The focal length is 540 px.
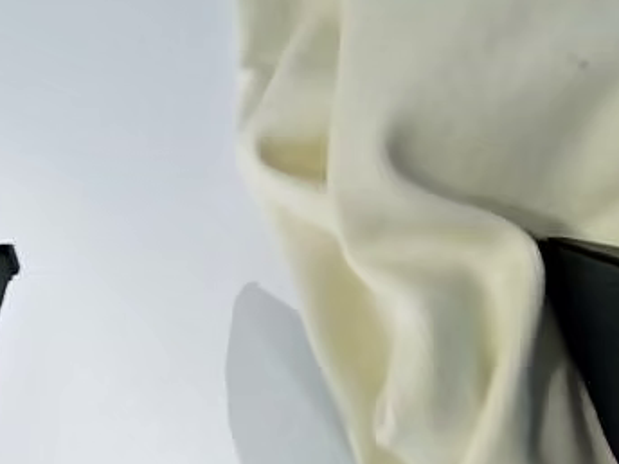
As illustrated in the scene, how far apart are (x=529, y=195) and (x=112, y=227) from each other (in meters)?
0.132

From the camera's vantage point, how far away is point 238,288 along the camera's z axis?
14.2 cm

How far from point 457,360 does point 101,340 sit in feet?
0.368

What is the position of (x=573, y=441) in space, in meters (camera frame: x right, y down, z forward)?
(0.037, 0.030, 0.076)

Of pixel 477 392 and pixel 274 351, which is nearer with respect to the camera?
pixel 477 392

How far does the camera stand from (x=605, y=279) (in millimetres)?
73

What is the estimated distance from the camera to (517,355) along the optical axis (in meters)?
0.078

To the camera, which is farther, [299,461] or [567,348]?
[299,461]

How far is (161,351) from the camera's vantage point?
0.473ft

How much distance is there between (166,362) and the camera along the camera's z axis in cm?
14.2

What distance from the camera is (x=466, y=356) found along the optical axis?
0.080 m

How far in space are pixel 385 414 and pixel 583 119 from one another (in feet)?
0.189

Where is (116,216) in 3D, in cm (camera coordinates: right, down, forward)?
(-6.3, -0.5, 17.7)

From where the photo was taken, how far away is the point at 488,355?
0.264 feet

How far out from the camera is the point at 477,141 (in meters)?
0.092

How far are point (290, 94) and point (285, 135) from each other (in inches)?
0.46

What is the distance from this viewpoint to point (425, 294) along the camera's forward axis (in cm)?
8.3

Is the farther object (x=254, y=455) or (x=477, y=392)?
(x=254, y=455)

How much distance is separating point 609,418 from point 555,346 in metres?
0.012

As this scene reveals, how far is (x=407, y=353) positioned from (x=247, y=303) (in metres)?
0.065

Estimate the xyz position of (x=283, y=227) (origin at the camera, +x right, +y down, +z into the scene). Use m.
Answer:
(-0.005, -0.001, 0.102)
